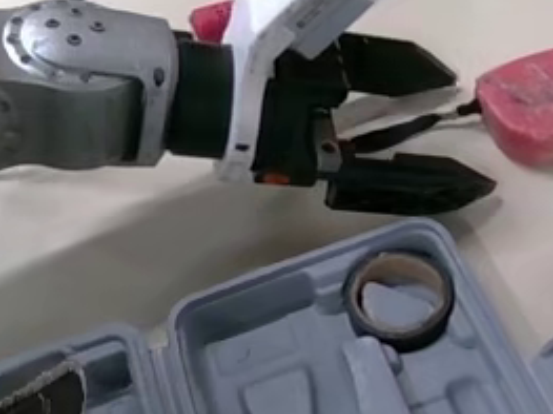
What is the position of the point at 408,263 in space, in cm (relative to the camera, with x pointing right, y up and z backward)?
(5.4, -2.3, -33.4)

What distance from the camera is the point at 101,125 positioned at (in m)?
0.331

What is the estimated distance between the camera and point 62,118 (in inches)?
12.81

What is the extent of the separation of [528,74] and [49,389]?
0.338 meters

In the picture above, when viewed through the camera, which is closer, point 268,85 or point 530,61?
point 268,85

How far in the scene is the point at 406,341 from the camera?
31.2 centimetres

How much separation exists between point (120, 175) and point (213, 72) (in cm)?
10.4

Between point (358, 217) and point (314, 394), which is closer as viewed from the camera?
point (314, 394)

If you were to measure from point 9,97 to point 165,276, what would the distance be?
0.337 ft

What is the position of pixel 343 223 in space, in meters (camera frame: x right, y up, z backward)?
(0.030, -0.008, -0.371)

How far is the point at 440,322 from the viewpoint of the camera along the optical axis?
31.4 centimetres

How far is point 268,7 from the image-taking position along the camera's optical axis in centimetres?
31.4

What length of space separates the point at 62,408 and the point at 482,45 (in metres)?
0.376

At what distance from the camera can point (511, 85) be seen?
1.262ft

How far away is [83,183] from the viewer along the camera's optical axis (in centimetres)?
42.0

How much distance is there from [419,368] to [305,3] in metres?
0.140

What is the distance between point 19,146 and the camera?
0.329 meters

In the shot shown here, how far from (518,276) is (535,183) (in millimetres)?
52

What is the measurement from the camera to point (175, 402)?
12.09 inches

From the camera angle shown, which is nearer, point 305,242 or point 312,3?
point 312,3

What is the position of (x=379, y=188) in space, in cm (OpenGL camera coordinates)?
(4.2, 0.7, -33.9)
